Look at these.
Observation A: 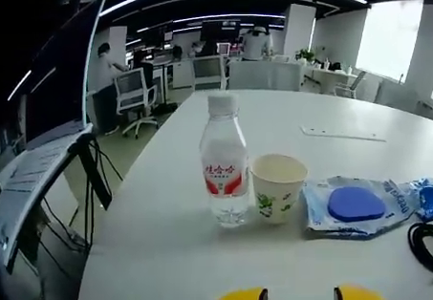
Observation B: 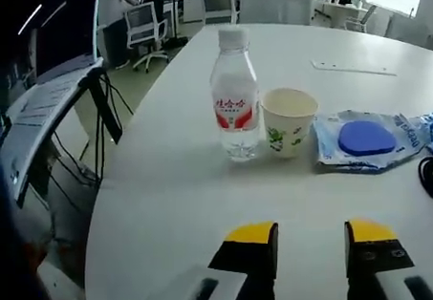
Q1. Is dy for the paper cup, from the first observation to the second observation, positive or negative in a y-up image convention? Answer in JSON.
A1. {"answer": "positive"}

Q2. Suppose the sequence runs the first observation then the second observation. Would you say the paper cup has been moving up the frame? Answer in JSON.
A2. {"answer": "yes"}

